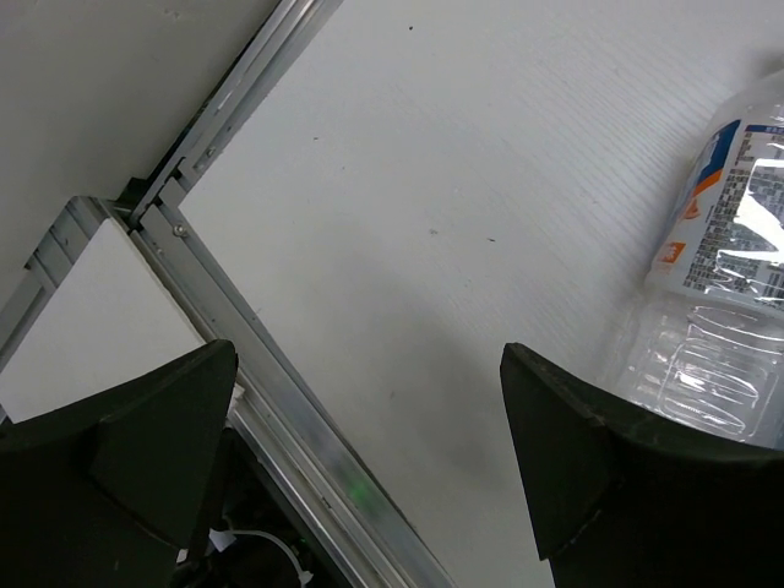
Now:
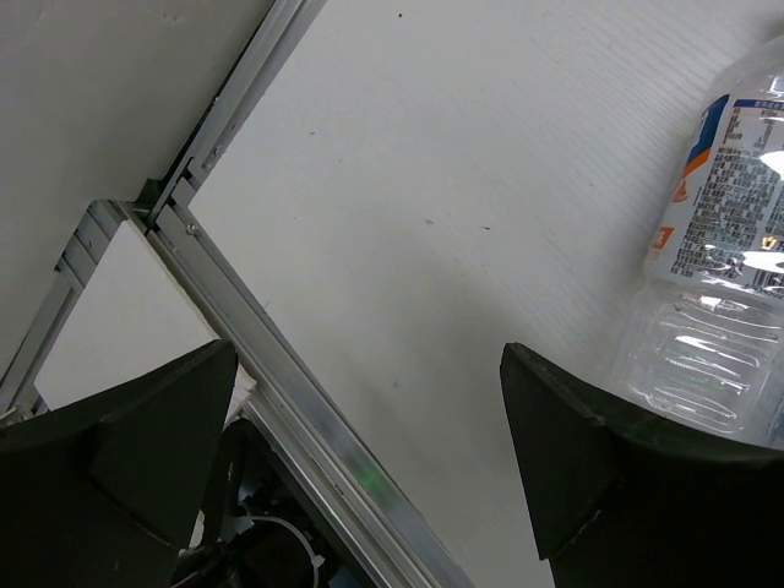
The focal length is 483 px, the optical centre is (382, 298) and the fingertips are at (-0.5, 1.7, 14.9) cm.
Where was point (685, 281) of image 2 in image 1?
[696, 295]
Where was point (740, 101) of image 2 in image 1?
[751, 126]
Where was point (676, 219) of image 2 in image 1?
[688, 235]
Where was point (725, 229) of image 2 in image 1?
[737, 246]
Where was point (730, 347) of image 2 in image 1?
[741, 359]
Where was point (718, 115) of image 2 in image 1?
[729, 139]
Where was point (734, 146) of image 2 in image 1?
[746, 168]
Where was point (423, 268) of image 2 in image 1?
[425, 278]
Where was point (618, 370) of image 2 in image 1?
[622, 382]
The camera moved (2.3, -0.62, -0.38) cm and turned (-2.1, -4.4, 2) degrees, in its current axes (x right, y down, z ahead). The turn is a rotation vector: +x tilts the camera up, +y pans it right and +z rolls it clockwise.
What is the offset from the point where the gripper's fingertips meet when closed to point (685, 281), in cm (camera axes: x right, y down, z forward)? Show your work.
Same point in image 1: (696, 295)
Lens distortion: small
Corrected for the turn = (696, 295) rotated by (2.1, 4.4, -2) degrees = (751, 264)
Disparity in x = 751 - 685 = 66 px
Pixels from centre = 751 - 382 = 369 px
Depth = (focal length * move right - pixels from centre * move ahead) / disparity = (483 * 2.3 - 369 * (-0.38)) / 66 = (1110.9 - (-140.22)) / 66 = 1251.12 / 66 = 19.0 cm
Right of the camera = (x - centre x) * depth / focal length = (685 - 382) * 19.0 / 483 = 11.9 cm
Down from the camera = (y - centre y) * depth / focal length = (281 - 298) * 19.0 / 483 = -0.7 cm
From the fingertips = (right, down, depth) - fingertips = (11.9, -0.7, 19.0) - (-0.5, 1.7, 14.9) = (12.4, -2.4, 4.1) cm
Between the fingers? no
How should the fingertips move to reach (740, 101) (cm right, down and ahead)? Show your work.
Same point in image 1: (751, 126)
Lens distortion: small
Corrected for the turn = (751, 126) rotated by (2.1, 4.4, -2) degrees = (813, 79)
Disparity in x = 813 - 740 = 73 px
Pixels from centre = 813 - 382 = 431 px
Depth = (focal length * move right - pixels from centre * move ahead) / disparity = (483 * 2.3 - 431 * (-0.38)) / 73 = (1110.9 - (-163.78)) / 73 = 1274.68 / 73 = 17.5 cm
Right of the camera ≈ 13.2 cm
Down from the camera ≈ -7.2 cm
From the fingertips = (right, down, depth) - fingertips = (13.2, -7.2, 17.5) - (-0.5, 1.7, 14.9) = (13.7, -8.9, 2.6) cm
Between the fingers? no
